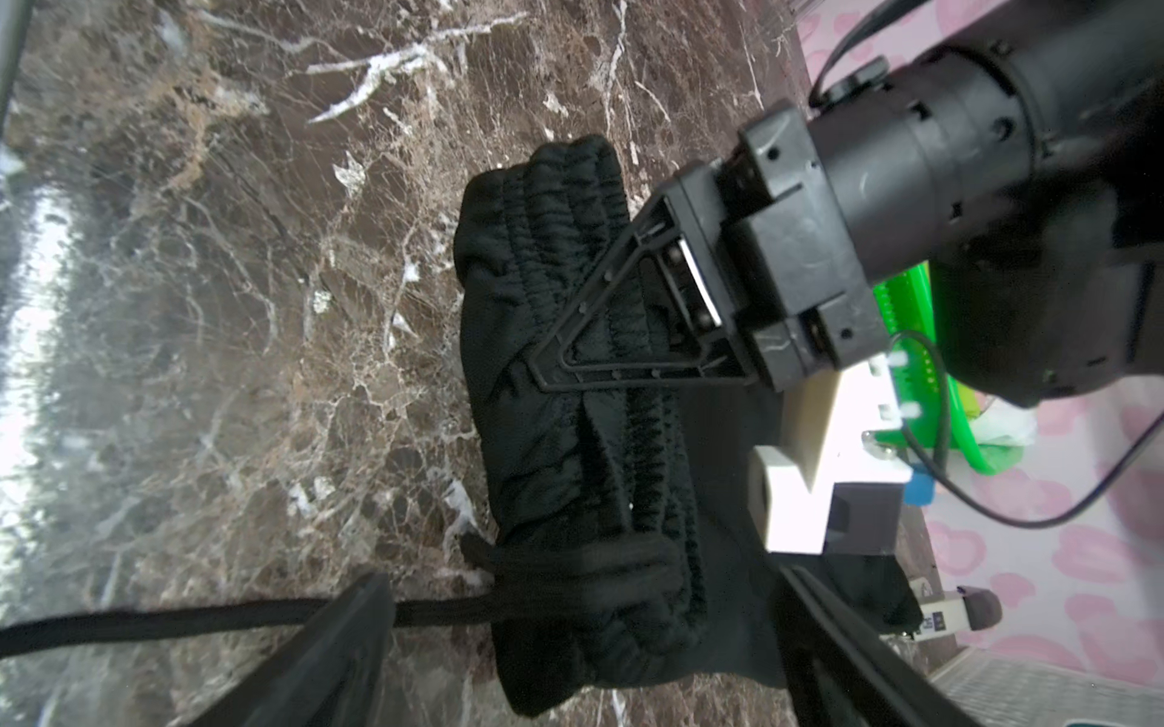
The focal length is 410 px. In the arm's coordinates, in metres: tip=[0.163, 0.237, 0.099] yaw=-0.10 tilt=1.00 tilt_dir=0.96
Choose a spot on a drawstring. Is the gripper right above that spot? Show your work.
Drawstring: pixel (189, 619)
Spot straight below the gripper: (443, 567)
Offset right in the image ≈ -0.073 m
Offset up in the image ≈ -0.011 m
Image right, in the arm's axes = (cos(yaw), sin(yaw)) = (cos(-0.10), sin(-0.10)) = (0.995, -0.100)
Image up, in the arm's axes = (-sin(yaw), cos(yaw)) = (0.100, 0.995)
Move = offset right * image right + offset up * image up = -0.073 * (0.995, -0.100) + (-0.011) * (0.100, 0.995) = (-0.074, -0.004) m
Goal = tip + move = (0.163, 0.237) + (-0.074, -0.004) = (0.089, 0.233) m
Length of the move = sqrt((-0.074)^2 + (-0.004)^2) = 0.074 m
Lined up (within 0.02 m)? 0.074 >= 0.02, so no
